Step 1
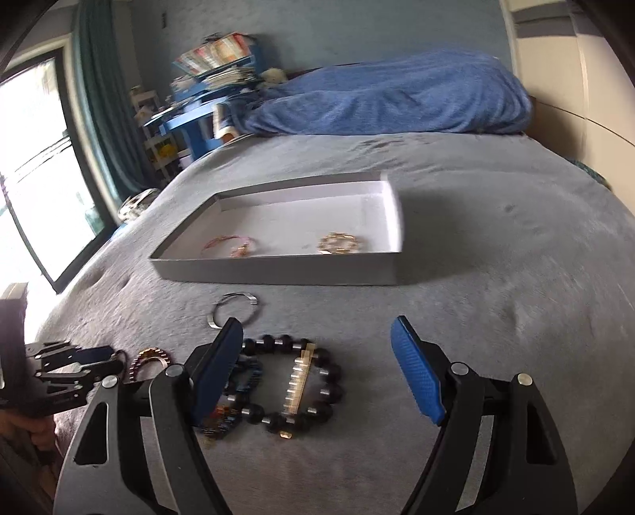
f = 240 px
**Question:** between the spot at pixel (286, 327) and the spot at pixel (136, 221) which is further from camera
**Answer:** spot at pixel (136, 221)

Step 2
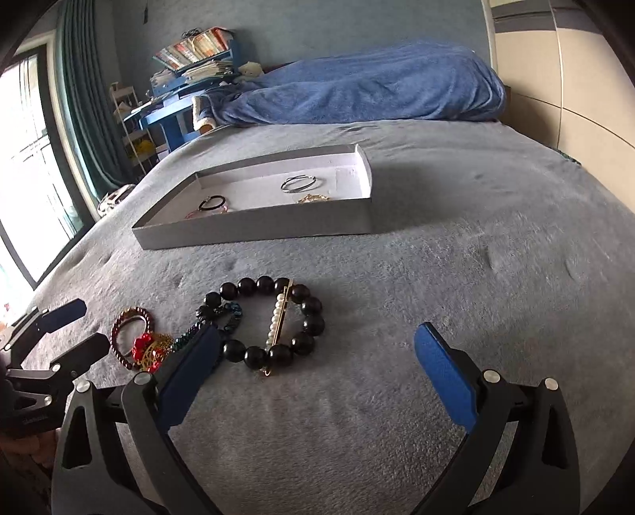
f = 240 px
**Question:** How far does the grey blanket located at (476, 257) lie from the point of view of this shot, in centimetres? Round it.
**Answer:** 18

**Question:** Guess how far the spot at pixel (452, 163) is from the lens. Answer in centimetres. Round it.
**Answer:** 35

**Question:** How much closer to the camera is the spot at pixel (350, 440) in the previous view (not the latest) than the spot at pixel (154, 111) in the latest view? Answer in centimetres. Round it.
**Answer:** 109

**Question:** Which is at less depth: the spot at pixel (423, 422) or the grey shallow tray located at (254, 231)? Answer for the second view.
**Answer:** spot at pixel (423, 422)

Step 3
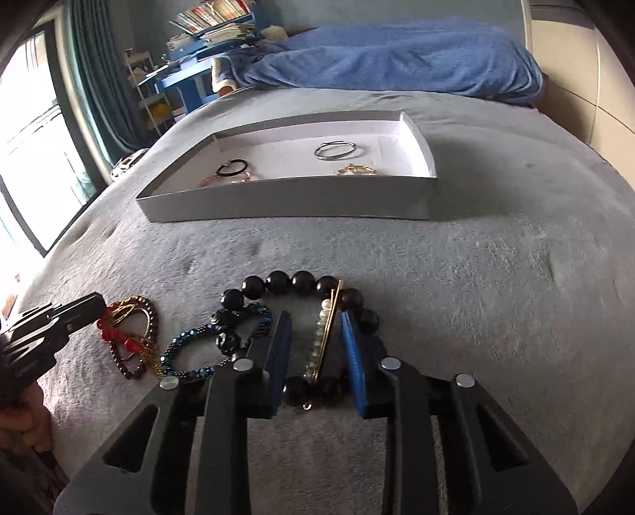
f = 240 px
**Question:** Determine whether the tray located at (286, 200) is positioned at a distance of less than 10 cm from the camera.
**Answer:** no

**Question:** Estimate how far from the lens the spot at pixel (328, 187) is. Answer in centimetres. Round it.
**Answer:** 17

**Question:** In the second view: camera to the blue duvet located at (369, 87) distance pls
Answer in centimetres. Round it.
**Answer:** 79

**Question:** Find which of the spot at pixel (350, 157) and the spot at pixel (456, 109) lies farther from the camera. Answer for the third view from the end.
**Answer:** spot at pixel (456, 109)

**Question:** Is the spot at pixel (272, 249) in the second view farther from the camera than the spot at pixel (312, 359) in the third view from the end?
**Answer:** yes

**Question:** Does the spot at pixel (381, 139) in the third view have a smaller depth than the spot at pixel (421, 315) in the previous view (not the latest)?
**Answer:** no

